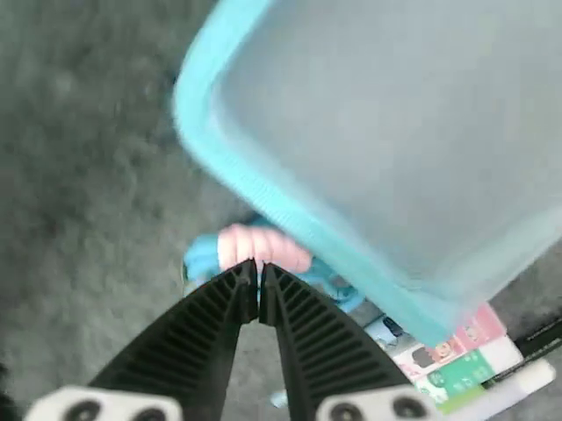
Which sits further from the lens, the spot at column 421, row 14 or the spot at column 149, row 225?
=> the spot at column 149, row 225
Please report the distance between the lens and the pink ribbed charm located at column 281, row 246.
=> 14.4 cm
Along the camera's depth axis, how much farther is the spot at column 522, row 330 than the spot at column 431, row 94?
=> 3.6 cm
So how far away from us is the spot at column 156, row 96 in this picture?
=> 14.1 cm
What is the depth value of the spot at column 392, row 171?
=> 15.1 cm
Let me know the depth of the spot at column 274, row 110.
=> 14.2 cm
Say how far the pink ribbed charm located at column 281, row 246 is from the spot at column 156, row 96.
=> 7.0 cm
